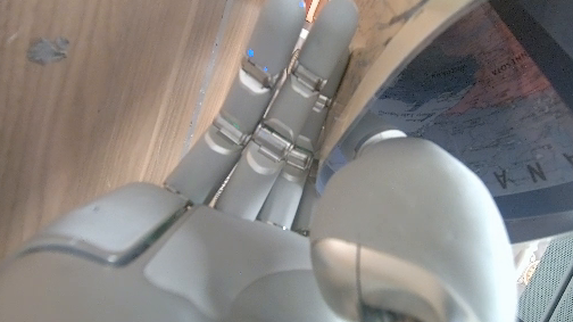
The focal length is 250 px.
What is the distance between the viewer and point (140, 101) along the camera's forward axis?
9.69 inches

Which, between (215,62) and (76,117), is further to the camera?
(215,62)

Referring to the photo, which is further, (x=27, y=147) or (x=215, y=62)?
(x=215, y=62)

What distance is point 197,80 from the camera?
0.338 metres

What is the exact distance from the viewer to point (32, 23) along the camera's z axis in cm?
14.2

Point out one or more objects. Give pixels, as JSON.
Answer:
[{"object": "tube", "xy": [479, 85]}]

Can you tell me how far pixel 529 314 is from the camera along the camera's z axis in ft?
3.935

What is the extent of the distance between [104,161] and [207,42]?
18.0cm

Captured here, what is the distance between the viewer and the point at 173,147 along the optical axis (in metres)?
0.341

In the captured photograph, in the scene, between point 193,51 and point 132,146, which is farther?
point 193,51

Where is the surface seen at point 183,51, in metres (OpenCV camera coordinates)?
(-0.111, -0.110, 0.284)

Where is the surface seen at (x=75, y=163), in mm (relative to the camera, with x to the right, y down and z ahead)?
(-159, 2, 201)

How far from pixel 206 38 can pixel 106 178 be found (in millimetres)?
186

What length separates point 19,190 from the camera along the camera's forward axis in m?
0.168

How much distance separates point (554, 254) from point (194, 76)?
1.774m

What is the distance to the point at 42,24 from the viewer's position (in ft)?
0.481

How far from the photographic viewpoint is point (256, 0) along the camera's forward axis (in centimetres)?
43.7

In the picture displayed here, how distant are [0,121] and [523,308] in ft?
6.269
